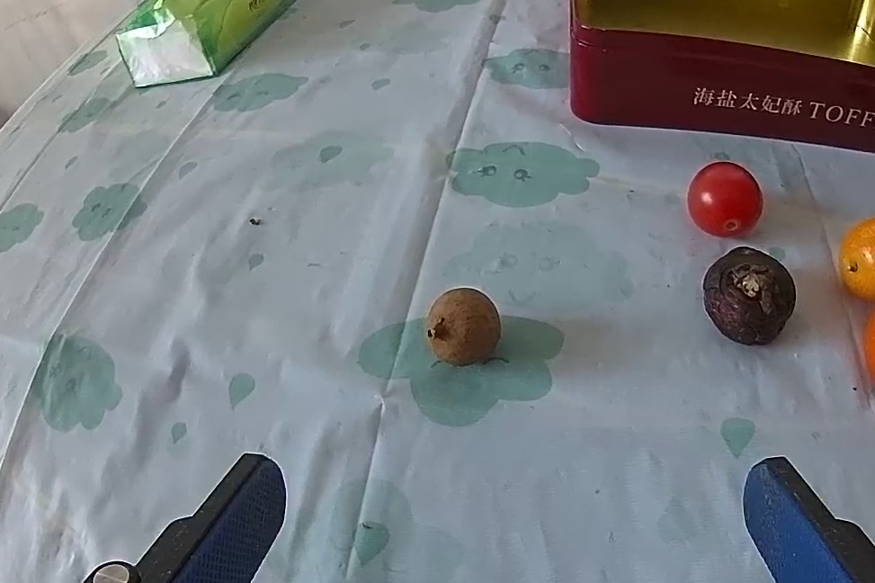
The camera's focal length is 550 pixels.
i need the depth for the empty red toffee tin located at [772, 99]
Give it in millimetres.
232 millimetres.

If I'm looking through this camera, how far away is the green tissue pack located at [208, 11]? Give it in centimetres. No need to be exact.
31 centimetres.

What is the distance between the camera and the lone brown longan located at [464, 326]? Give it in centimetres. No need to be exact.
17 centimetres.

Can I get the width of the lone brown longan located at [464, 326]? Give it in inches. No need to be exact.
1 inch.

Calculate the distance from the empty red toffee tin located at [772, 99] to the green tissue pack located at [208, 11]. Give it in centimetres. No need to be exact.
36 centimetres.

